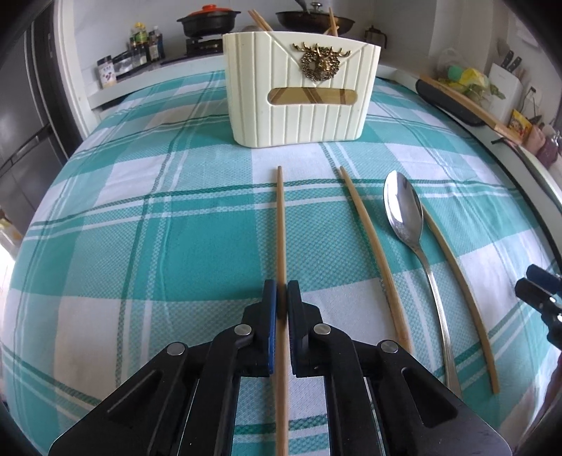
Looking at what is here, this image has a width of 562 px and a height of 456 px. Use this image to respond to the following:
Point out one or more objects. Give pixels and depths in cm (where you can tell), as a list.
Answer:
- pot (208,23)
- cream utensil holder (301,87): 17.2 cm
- wooden chopstick (280,224): 15.6 cm
- metal spoon (403,214): 15.2 cm

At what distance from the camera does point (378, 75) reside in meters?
0.526

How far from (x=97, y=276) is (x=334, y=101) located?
0.271m

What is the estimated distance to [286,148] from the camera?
0.723ft

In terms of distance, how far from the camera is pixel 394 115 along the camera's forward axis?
0.322 m

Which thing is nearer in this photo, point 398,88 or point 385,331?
point 385,331

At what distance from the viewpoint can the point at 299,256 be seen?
0.467 feet

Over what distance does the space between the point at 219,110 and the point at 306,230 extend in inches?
10.16

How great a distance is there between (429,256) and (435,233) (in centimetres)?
2.8

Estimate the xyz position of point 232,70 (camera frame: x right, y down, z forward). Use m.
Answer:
(-0.043, -0.149, 0.156)

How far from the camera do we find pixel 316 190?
7.12 inches

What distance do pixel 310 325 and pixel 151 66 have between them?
86.9 cm

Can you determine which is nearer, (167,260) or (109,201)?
(167,260)

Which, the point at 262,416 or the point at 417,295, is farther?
the point at 417,295

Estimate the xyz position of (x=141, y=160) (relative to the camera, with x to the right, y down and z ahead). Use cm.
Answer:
(-16.5, -8.6, 21.1)

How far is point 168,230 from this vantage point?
0.500 ft

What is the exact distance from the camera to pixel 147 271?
0.427 feet

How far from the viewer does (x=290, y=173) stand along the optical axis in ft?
0.637
